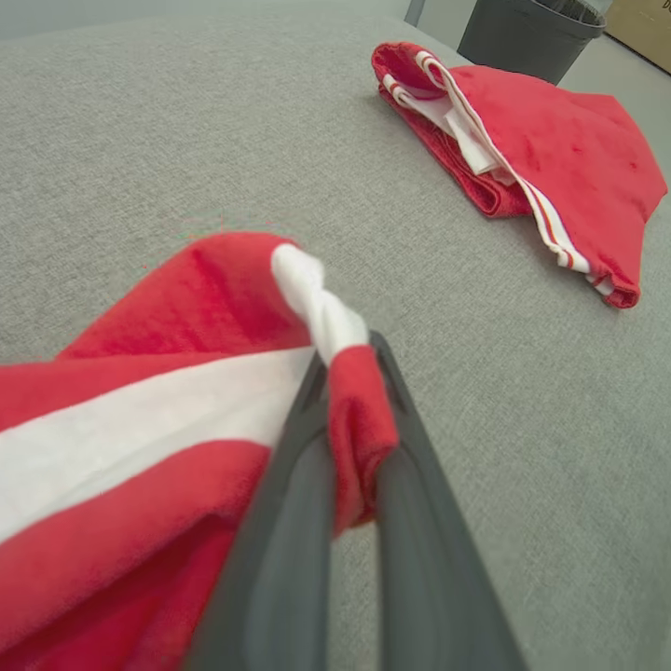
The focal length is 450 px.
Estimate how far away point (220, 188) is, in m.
0.22
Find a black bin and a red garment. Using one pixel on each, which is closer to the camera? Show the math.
Black bin: at (528, 35), depth ~ 99.8 cm
Red garment: at (578, 180), depth ~ 30.3 cm
Comparison: 30.3 < 99.8
Answer: red garment
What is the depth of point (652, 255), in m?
0.33
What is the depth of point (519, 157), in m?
0.29
